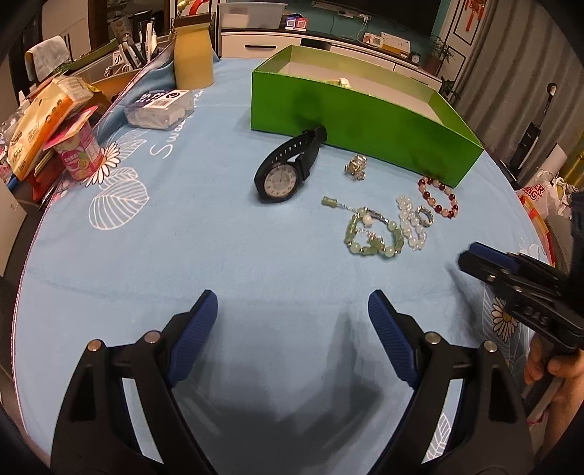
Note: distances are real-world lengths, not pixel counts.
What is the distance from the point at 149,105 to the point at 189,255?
21.1cm

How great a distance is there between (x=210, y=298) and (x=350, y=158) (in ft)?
0.652

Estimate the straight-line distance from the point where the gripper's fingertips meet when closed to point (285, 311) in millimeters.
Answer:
17

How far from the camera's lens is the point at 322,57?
298 millimetres

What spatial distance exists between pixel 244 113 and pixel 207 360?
10.76 inches

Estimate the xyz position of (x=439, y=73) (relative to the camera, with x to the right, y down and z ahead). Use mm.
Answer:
(1602, -1714, 1576)

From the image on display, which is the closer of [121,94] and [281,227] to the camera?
[281,227]

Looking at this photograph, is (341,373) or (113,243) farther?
(113,243)

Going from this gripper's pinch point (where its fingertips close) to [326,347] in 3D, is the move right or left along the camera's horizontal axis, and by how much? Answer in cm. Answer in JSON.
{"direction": "right", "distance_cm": 2.2}

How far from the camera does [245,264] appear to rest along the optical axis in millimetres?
149

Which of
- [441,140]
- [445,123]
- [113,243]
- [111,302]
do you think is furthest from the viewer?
[445,123]

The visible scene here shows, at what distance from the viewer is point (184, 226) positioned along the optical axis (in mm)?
158

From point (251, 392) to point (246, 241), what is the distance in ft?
0.337

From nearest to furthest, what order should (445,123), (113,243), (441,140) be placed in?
(113,243), (441,140), (445,123)

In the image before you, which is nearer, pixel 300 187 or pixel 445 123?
pixel 300 187

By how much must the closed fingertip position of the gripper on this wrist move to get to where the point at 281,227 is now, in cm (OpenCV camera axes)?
(-0.8, -3.8, 3.9)

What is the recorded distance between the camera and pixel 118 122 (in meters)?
0.212

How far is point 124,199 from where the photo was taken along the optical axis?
16.3 centimetres

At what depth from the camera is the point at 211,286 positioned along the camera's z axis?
13.7 centimetres

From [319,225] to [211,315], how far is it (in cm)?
10.6

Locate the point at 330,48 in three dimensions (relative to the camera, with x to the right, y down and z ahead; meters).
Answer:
(0.301, -1.439, 1.311)

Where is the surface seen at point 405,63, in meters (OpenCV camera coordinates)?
(1.003, -1.480, 1.369)

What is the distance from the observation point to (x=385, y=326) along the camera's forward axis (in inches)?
3.64

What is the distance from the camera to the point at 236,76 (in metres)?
0.338

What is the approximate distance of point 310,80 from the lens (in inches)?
6.98

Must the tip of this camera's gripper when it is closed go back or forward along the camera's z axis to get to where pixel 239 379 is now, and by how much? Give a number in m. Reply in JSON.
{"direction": "back", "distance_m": 0.023}

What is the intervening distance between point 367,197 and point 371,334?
12.2cm
